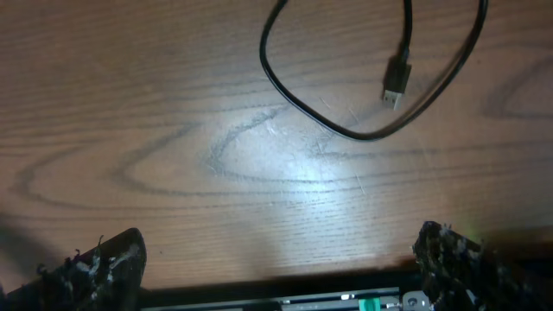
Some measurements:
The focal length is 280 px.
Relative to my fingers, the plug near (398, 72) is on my right.
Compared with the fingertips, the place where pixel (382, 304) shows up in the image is lower.
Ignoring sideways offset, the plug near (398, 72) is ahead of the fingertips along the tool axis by 14.1 cm.
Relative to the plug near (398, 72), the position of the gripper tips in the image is lower.
